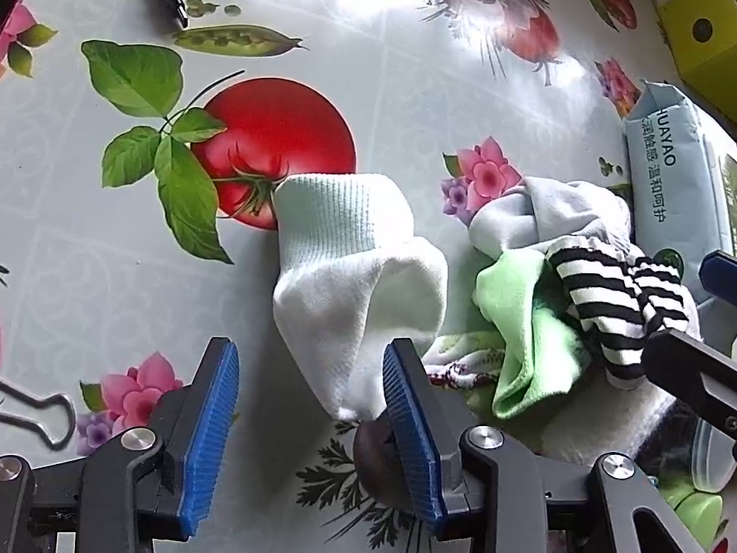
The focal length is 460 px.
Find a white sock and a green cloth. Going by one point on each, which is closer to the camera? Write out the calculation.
White sock: pixel (361, 285), depth ≈ 11.8 cm
Green cloth: pixel (517, 292), depth ≈ 14.1 cm
Compare the depths: 11.8 < 14.1
Closer: white sock
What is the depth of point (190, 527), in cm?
6.5
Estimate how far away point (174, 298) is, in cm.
16.5
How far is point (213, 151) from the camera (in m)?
0.179
